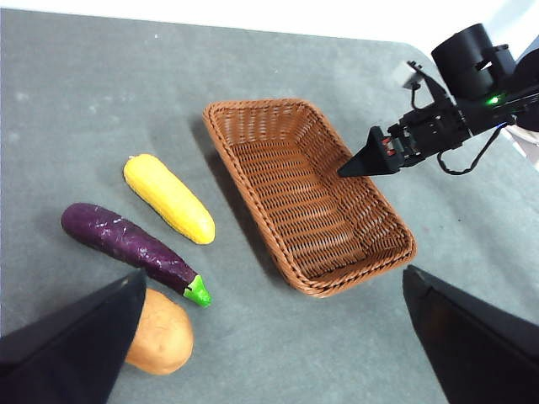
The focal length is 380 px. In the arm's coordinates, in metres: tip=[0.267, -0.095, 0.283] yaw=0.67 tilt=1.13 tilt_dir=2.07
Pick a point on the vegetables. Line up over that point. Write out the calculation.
Vegetables: pixel (178, 206)
Spot straight below the gripper: below the image
Gap right in the image ~ -0.036 m
Gap up in the image ~ 0.216 m
Image right, in the arm's axes = (cos(yaw), sin(yaw)) = (cos(0.67), sin(0.67)) = (0.784, 0.621)
Image up, in the arm's axes = (-sin(yaw), cos(yaw)) = (-0.621, 0.784)
Move = gap right * image right + gap up * image up = -0.036 * (0.784, 0.621) + 0.216 * (-0.621, 0.784) = (-0.162, 0.147) m
Target = tip + move = (0.267, -0.095) + (-0.162, 0.147) = (0.105, 0.052) m
Distance to move = sqrt((-0.162)**2 + 0.147**2) = 0.219 m
Lined up already (within 0.02 m)? 0.219 >= 0.02, so no
